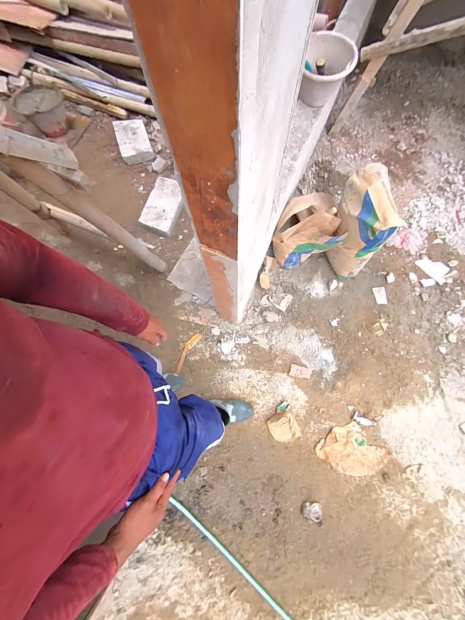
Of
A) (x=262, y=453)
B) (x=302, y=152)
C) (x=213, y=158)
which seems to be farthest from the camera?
(x=262, y=453)

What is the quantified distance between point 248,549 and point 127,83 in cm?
295.2

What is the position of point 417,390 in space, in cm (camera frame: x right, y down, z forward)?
(104.6, 45.4, 134.5)

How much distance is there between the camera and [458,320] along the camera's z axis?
1503mm

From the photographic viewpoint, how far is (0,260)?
26.4 cm

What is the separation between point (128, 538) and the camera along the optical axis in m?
0.418

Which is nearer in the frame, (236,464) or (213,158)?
(213,158)

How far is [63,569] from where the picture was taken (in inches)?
14.01

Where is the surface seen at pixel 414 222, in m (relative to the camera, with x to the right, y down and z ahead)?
(1.240, -0.598, 1.625)

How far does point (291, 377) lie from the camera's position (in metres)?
1.275

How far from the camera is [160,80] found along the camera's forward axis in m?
0.270

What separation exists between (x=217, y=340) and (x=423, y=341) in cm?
124.5

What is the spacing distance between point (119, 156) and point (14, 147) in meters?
1.264

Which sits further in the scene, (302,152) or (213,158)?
(302,152)

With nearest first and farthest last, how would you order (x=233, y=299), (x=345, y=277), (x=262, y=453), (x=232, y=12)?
(x=232, y=12) → (x=233, y=299) → (x=262, y=453) → (x=345, y=277)

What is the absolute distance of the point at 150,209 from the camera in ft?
4.826

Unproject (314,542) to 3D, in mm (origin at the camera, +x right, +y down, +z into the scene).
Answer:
(388, 1104, 1132)

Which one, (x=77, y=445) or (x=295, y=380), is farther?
(x=295, y=380)

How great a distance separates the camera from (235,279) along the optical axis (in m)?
0.739

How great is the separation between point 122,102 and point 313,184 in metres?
1.503

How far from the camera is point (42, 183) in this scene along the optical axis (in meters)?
0.715

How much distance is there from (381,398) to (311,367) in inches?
16.05

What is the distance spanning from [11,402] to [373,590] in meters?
1.765
